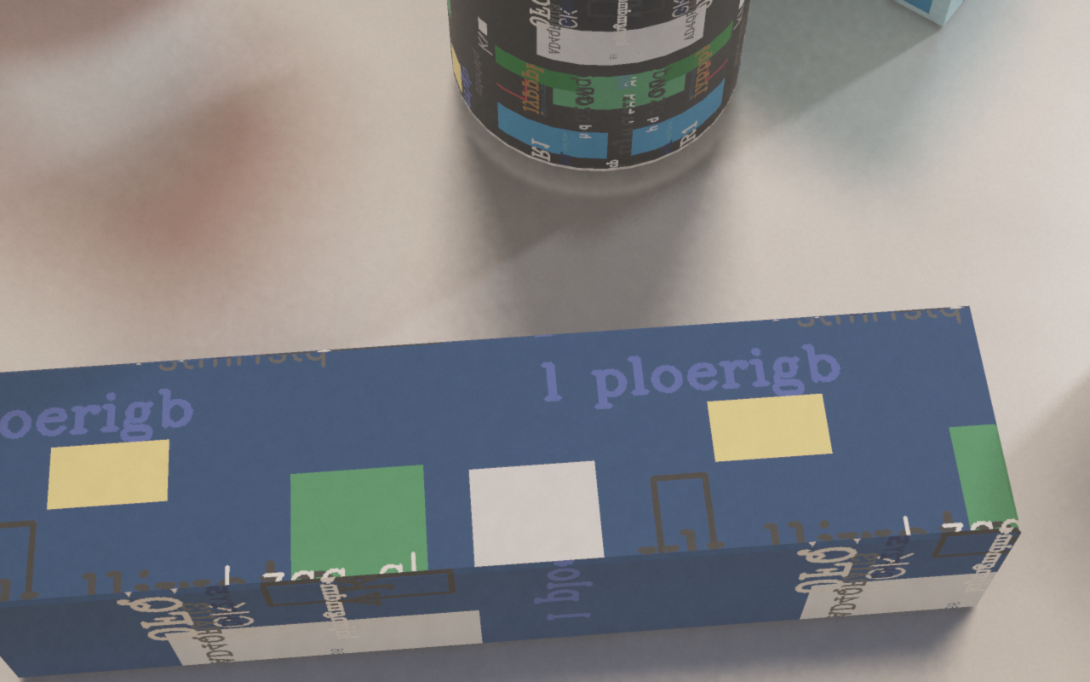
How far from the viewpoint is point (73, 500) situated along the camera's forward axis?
0.30m

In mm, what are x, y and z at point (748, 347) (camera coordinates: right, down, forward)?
(38, 1, 317)

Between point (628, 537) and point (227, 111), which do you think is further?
point (227, 111)

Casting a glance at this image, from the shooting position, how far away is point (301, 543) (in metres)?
0.30

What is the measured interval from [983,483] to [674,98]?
10.8 cm

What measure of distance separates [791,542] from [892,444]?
2.7 centimetres

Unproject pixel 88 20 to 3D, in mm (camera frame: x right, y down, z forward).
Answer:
(-107, -75, 403)

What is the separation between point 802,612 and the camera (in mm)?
327

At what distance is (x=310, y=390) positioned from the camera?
313 mm

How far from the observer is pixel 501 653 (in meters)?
0.33

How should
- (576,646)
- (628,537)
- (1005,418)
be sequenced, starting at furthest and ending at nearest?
1. (1005,418)
2. (576,646)
3. (628,537)

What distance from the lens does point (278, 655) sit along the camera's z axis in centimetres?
32.5

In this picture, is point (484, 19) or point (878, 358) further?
point (484, 19)

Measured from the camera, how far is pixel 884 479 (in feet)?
1.00

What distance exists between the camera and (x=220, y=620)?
0.31m

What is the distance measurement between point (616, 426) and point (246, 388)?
0.07 m

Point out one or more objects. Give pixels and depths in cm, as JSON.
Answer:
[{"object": "box", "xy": [496, 490], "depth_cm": 30.3}]

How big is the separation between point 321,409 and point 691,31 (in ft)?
0.35
